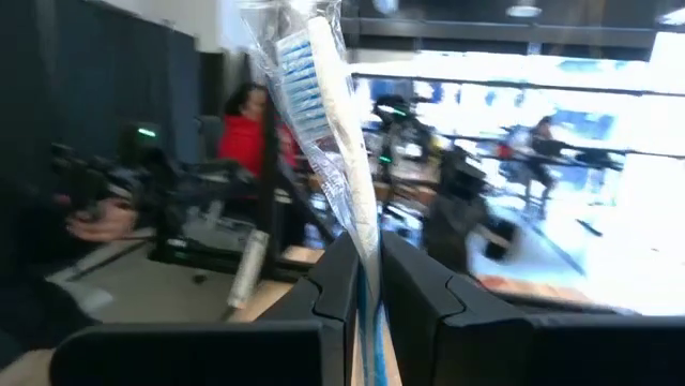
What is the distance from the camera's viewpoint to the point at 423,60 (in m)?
4.188

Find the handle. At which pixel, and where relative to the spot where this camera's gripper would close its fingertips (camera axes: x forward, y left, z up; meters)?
(365, 241), offset (-0.009, 0.003, 0.004)

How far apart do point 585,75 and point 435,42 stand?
1717mm

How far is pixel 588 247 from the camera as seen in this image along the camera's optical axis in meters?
3.257

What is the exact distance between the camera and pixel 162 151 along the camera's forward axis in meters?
0.707

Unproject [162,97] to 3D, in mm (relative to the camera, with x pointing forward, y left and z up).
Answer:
(3083, 1585, 824)

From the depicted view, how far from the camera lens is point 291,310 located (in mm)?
61

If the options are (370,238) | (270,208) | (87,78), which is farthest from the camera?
(87,78)

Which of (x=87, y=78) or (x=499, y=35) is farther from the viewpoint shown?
(x=499, y=35)

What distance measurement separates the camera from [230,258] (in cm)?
77.0

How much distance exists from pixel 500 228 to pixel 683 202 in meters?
4.703

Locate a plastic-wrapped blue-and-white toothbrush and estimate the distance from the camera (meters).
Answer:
(320, 118), 0.104 meters

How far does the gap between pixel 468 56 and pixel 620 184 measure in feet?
7.389

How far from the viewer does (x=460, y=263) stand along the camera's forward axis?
25.41 inches

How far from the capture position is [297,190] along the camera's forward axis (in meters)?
0.677

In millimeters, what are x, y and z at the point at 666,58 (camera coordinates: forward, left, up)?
(3680, -3471, 1395)

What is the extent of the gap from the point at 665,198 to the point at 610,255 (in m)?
1.436

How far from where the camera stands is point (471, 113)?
13.625 feet

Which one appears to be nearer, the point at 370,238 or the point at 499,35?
the point at 370,238
